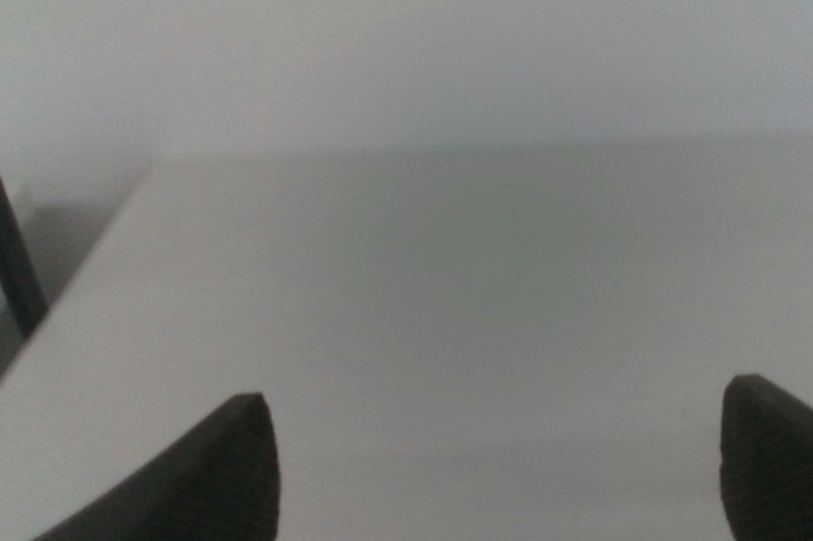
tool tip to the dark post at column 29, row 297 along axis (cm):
27.1
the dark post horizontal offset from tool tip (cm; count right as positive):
-25.2
